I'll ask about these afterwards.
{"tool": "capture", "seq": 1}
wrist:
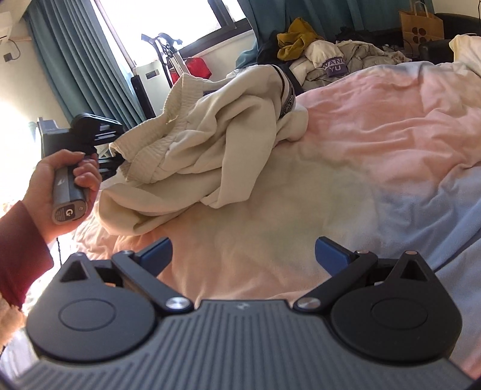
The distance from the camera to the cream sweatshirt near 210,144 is 33.1 cm.
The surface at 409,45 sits 88.6 cm from the camera.
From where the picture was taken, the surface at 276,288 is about 19.5 cm away.
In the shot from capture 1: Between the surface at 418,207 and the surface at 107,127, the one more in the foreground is the surface at 418,207.
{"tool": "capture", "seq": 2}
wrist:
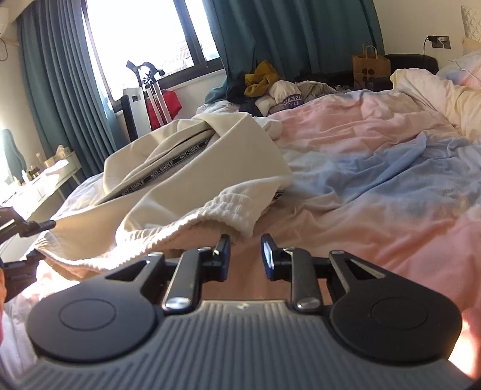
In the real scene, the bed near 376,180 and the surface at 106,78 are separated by 205.0 cm, point to point.
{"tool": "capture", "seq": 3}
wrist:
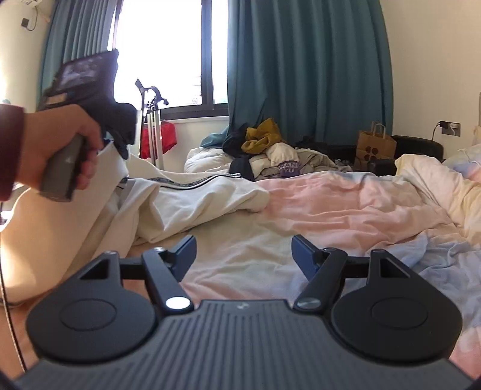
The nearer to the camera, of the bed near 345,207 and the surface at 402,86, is the bed near 345,207.
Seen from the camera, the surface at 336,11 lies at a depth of 132.1 cm.
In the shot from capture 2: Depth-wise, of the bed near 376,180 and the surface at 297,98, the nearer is the bed near 376,180.
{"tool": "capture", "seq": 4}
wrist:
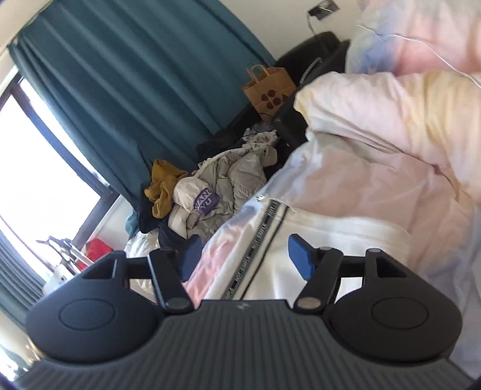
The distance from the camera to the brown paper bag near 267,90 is 125.1 cm.
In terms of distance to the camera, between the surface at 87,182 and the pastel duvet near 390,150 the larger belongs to the surface at 87,182.
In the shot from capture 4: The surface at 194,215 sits 93.2 cm from the camera.
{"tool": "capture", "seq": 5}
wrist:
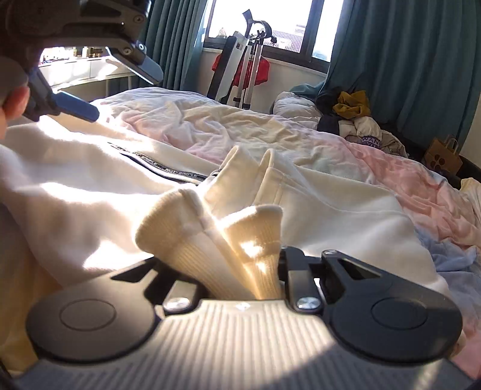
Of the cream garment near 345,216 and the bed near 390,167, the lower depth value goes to the cream garment.
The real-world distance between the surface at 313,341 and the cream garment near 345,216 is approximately 21.7 cm.
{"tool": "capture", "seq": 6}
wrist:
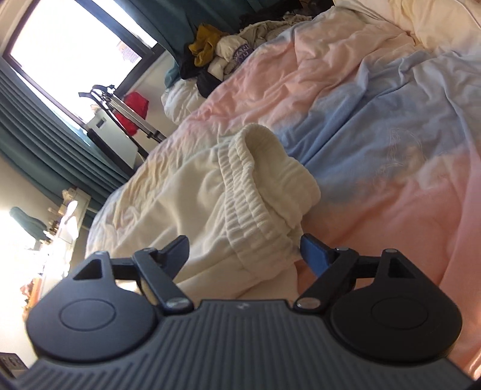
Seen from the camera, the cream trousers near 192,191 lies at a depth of 22.7 cm.
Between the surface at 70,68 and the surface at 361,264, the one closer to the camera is the surface at 361,264.
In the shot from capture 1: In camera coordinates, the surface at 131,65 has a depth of 144.4 cm.
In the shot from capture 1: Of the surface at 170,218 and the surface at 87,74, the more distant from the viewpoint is the surface at 87,74.
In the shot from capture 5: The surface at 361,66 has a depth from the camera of 120.8 cm.
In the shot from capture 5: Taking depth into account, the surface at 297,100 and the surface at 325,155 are 88.2 cm apart.
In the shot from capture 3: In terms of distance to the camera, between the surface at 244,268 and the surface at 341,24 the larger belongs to the surface at 341,24.
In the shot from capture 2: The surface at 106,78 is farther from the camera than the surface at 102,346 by 145.2 cm.
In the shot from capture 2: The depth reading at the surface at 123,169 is 45.9 cm.
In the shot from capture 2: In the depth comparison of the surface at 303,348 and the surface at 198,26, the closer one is the surface at 303,348.
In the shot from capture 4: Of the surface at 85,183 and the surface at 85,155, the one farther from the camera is the surface at 85,183.
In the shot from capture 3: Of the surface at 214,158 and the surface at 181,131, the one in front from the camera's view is the surface at 214,158.
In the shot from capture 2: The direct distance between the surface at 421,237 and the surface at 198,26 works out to 190.6 cm.
